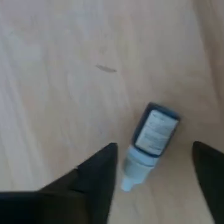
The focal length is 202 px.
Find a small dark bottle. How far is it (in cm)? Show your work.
Position in the image: (152, 134)
Edge pixels: (131, 142), (160, 156)
Span in pixels = sqrt((160 - 131)^2 + (156 - 142)^2) = 32 px
Actual span ≈ 1.6 cm
Depth = focal length * actual span / span in pixels = 202 * 1.6 / 32 = 10.1 cm
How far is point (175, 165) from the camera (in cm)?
11.2
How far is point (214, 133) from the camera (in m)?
0.107
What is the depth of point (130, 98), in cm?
11.5
